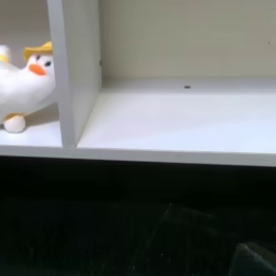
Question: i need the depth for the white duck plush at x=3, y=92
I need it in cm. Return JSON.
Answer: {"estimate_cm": 31.3}

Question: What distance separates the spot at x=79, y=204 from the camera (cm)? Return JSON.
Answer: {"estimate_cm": 37.7}

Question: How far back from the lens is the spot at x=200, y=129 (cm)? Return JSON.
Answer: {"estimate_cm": 34.2}

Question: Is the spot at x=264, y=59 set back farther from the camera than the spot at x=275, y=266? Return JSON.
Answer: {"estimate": true}

